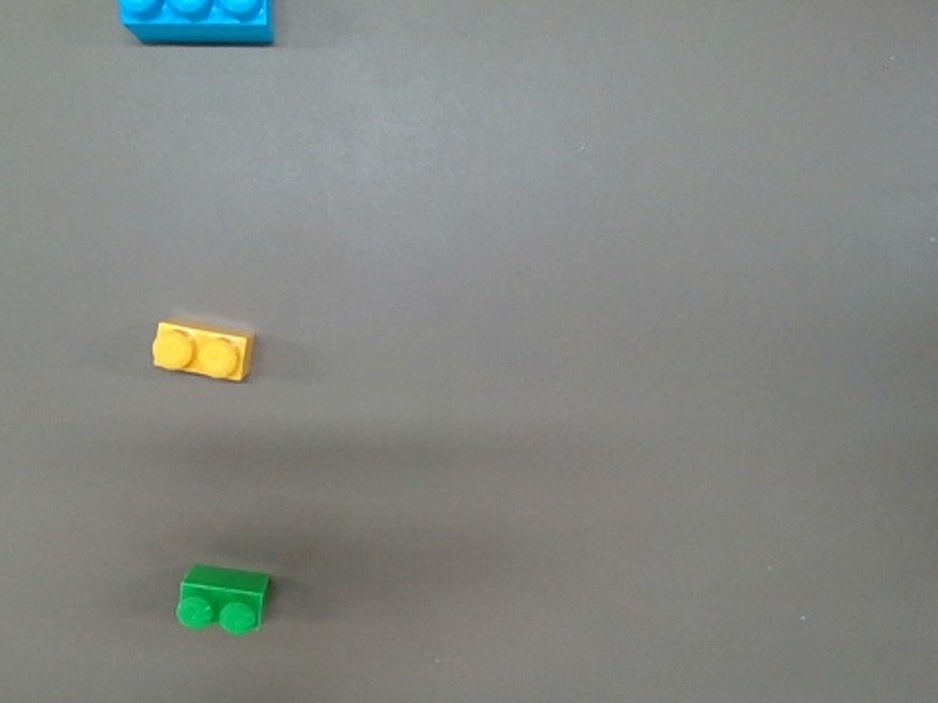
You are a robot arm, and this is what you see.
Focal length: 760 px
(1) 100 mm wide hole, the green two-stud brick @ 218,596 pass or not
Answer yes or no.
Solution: yes
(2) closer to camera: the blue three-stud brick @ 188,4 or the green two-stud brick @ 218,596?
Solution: The blue three-stud brick is closer.
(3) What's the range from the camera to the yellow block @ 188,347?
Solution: Roughly 530 mm.
